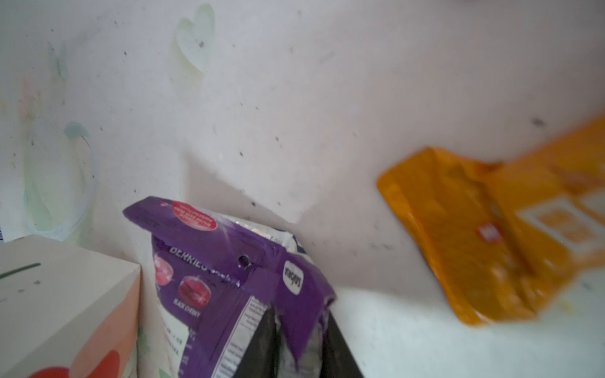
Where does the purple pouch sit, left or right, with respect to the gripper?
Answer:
Left, as far as I can tell.
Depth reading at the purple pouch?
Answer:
Depth: 10.4 centimetres.
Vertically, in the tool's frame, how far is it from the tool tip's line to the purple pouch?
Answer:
Shift 0.8 centimetres up to line up.
